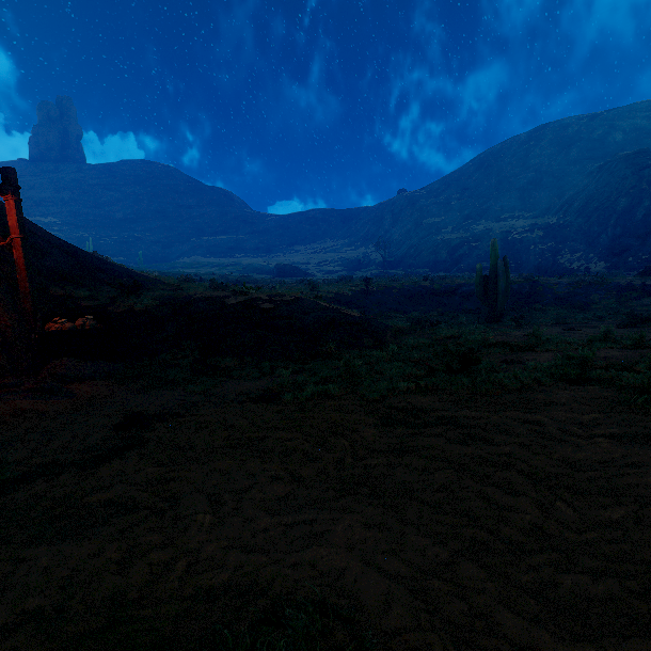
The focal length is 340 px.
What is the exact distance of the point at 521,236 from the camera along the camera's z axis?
47.6 meters

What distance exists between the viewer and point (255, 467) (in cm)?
271

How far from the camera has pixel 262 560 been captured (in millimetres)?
1624

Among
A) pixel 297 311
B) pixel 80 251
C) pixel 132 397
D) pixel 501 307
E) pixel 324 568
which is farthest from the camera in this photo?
pixel 501 307

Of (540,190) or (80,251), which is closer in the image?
(80,251)

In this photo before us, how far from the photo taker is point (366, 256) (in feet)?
237

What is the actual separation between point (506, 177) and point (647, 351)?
79.7 meters

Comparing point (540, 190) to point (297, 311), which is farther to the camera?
point (540, 190)

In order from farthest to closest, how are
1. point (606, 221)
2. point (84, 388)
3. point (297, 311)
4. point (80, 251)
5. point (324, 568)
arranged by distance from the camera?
1. point (606, 221)
2. point (80, 251)
3. point (297, 311)
4. point (84, 388)
5. point (324, 568)

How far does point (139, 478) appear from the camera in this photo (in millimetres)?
2696

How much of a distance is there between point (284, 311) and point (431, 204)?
76.5m

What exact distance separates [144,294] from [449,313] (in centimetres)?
1736

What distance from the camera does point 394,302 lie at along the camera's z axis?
22.9m

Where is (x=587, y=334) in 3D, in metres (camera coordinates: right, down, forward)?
(7.63, 0.25, 9.89)

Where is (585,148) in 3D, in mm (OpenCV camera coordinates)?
(48553, -33053, 63120)

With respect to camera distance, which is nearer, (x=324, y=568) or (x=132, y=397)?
(x=324, y=568)

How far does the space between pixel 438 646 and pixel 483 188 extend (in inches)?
3350

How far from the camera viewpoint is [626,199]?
41255 millimetres

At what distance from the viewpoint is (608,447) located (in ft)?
8.48

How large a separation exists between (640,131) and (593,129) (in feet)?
26.9

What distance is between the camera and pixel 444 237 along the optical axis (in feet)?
193

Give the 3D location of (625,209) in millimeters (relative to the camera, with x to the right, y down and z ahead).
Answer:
(35585, -13753, 40062)

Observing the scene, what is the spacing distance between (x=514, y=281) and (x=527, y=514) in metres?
27.1
